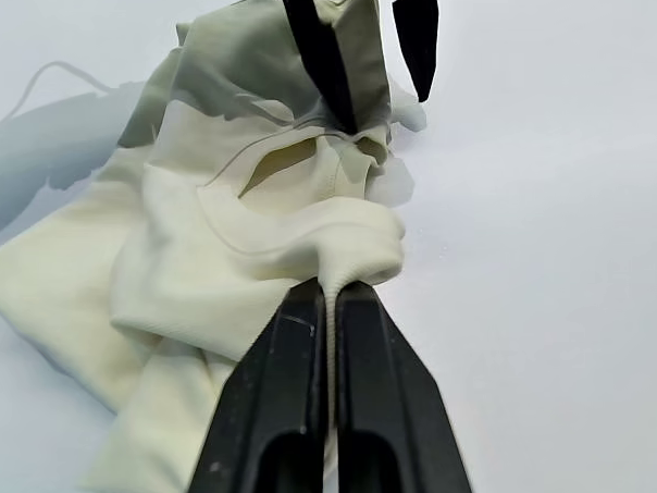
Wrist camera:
Q: Any idea how far the point at (163, 371) is from the point at (203, 94)? [mm] Leave out the unit.
A: 159
Q: How much distance lies between the point at (315, 355) and the point at (368, 330), point to point? [mm] Leave out the unit.
A: 12
Q: The point at (203, 94) and the point at (368, 330): which of them is farther from the lens?
A: point at (203, 94)
Q: How far does the camera sit from the point at (237, 389)? [mm] Leave out the unit.
A: 61
Q: Measured from the camera, is the point at (315, 355) farther than the point at (67, 194)?
A: no
